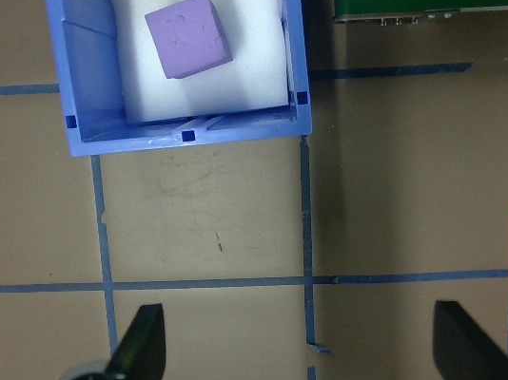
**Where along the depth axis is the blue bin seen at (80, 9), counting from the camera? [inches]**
14.8

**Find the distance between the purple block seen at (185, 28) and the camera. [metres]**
0.404

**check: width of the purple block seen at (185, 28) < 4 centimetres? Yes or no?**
no

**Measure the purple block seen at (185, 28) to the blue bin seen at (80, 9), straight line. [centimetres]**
9.0

